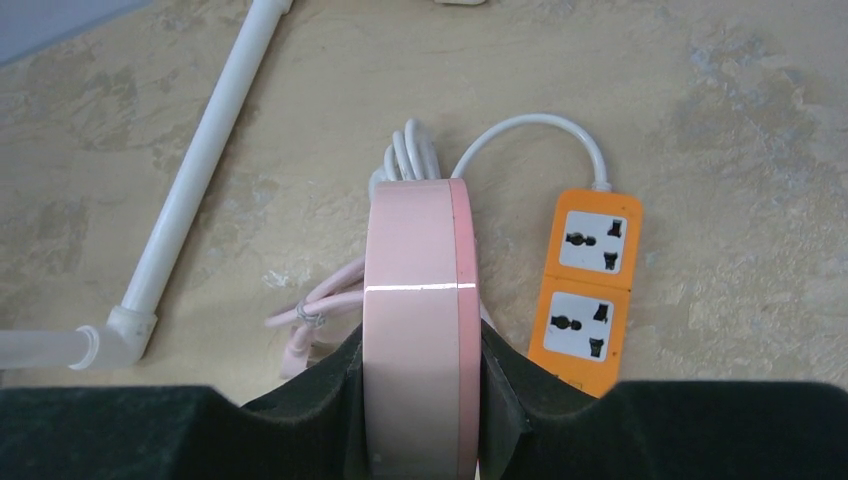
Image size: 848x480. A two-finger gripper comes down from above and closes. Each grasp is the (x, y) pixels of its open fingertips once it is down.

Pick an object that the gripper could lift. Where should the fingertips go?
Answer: [[529, 272], [646, 294]]

